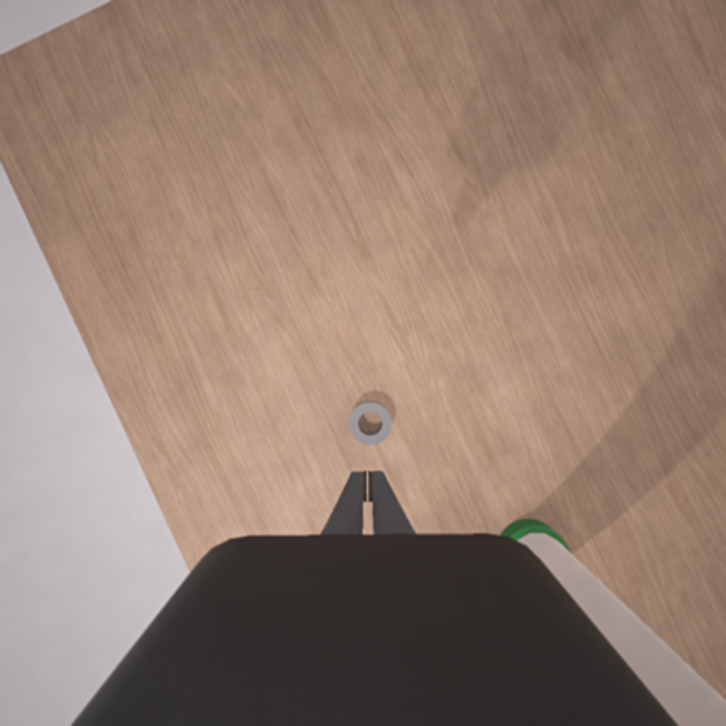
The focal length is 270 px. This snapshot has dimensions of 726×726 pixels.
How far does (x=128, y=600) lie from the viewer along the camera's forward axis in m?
1.136

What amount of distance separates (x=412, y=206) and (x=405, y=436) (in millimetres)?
317

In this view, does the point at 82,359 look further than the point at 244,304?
Yes

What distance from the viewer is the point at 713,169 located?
14.58 inches

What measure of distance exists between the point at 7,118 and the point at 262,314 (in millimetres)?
453

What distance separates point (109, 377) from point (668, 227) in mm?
798

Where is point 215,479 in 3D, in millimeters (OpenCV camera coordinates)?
(-206, 162, 382)

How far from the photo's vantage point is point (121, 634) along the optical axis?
1137 millimetres

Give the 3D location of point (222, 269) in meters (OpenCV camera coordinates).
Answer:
(-0.196, -0.131, 0.380)

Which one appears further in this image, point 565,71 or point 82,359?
point 82,359

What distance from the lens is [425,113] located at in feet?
1.231

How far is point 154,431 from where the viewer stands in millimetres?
382

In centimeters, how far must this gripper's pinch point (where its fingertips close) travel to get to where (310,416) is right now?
25.6

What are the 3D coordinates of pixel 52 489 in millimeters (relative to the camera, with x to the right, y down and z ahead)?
(-1295, 527, 1138)

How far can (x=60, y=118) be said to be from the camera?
0.382 meters

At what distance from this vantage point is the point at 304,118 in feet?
1.239

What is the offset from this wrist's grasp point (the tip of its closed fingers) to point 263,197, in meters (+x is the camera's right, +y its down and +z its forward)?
(-0.140, -0.285, 0.244)

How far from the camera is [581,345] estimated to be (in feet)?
1.227

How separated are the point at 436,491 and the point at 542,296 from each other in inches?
12.07

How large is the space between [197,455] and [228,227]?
0.321m

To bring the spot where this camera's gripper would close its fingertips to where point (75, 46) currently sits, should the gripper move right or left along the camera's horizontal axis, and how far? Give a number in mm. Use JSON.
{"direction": "left", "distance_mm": 403}

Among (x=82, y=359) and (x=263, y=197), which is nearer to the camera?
(x=263, y=197)

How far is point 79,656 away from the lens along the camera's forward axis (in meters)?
1.140

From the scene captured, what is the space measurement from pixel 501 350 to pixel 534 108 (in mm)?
335
